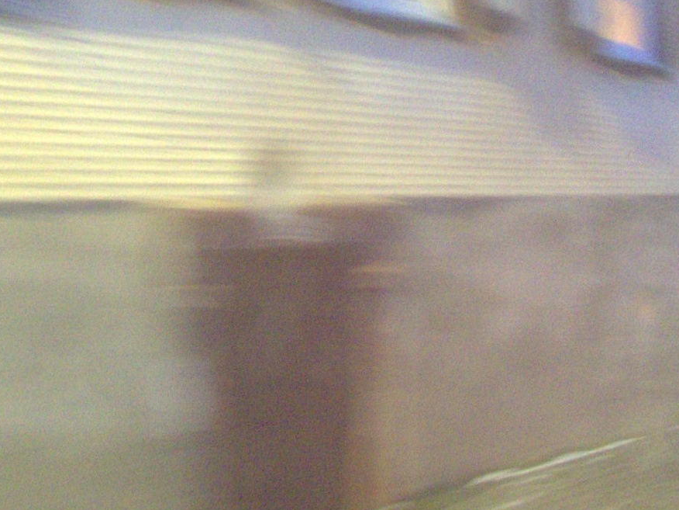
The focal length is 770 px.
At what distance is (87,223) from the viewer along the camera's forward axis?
10.4ft

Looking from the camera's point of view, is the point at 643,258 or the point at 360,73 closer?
the point at 360,73

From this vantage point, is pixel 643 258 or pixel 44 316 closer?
pixel 44 316

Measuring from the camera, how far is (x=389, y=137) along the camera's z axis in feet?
13.9

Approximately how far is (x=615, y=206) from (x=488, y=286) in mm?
1427

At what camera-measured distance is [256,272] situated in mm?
3832

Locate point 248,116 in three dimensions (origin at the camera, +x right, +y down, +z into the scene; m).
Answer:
(-0.44, -0.64, 3.67)

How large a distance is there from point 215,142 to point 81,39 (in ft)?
2.39

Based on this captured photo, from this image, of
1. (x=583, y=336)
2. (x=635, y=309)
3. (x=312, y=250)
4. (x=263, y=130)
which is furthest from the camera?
(x=635, y=309)

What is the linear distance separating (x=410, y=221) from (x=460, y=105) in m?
0.81

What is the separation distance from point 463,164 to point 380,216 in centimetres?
73

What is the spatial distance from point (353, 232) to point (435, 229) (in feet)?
1.96

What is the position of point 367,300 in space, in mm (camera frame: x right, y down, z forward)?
(155, 235, 4204)

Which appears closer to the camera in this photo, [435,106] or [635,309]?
[435,106]

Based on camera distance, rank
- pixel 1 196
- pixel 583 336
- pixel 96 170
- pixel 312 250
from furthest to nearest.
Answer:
pixel 583 336
pixel 312 250
pixel 96 170
pixel 1 196

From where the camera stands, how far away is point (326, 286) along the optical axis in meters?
4.09

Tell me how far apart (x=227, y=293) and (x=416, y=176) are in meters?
1.32

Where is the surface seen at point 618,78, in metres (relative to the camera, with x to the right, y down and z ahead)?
(2.01, -1.23, 5.60)

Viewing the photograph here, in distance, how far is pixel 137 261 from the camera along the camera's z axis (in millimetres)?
3260

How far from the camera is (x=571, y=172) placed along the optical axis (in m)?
5.23

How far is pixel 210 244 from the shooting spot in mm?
3532

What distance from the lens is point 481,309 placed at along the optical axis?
464 centimetres

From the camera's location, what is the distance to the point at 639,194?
18.8ft
